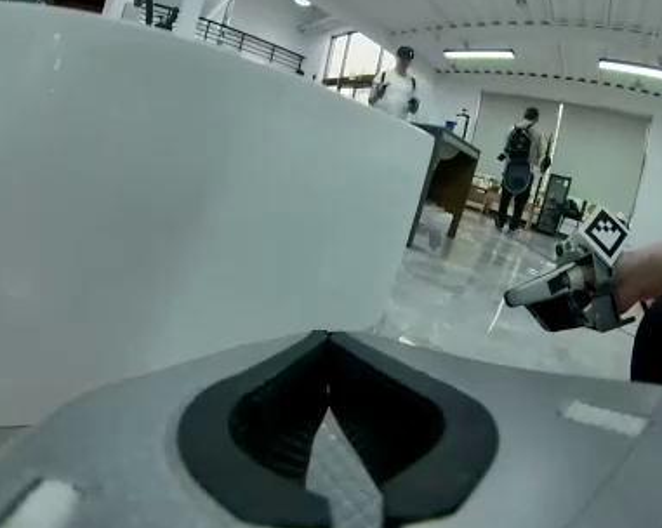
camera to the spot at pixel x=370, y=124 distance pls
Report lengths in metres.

0.428

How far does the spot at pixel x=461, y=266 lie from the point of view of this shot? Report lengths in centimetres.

151.2

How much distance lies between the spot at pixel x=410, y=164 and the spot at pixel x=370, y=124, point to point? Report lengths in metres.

0.187

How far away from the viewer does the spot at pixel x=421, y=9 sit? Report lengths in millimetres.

2447

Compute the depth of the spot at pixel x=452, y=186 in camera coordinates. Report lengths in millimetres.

1982

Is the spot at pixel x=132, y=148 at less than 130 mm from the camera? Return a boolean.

False

